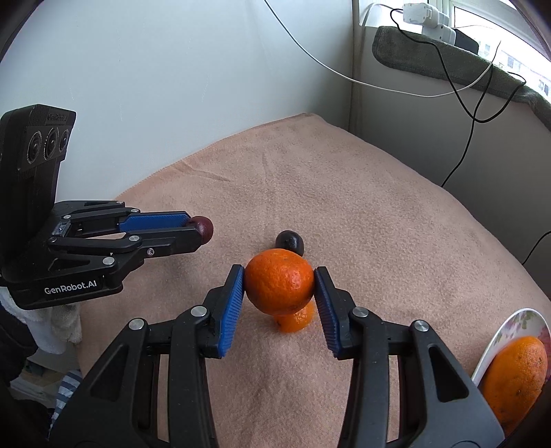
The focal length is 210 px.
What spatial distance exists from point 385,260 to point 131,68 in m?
0.33

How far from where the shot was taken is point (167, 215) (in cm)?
15.0

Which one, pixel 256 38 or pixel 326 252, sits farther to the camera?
pixel 256 38

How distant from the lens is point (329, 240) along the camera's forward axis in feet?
0.59

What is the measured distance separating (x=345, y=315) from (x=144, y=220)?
5.83 inches

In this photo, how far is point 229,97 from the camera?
25.9cm

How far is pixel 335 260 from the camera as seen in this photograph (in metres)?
0.17

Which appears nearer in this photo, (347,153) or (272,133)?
(347,153)

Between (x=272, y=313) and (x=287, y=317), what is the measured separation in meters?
0.03

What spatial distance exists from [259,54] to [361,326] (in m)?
0.33

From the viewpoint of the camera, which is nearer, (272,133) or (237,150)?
(237,150)

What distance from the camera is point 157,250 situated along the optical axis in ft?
0.38

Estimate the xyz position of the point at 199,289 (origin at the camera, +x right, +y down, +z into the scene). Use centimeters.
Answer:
(-6.3, 5.8, 15.7)

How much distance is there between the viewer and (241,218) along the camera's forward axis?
20.5 centimetres

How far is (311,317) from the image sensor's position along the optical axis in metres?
0.13

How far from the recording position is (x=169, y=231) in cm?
12.5

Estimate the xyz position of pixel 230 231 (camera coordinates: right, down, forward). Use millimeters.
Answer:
(-43, 13, 196)
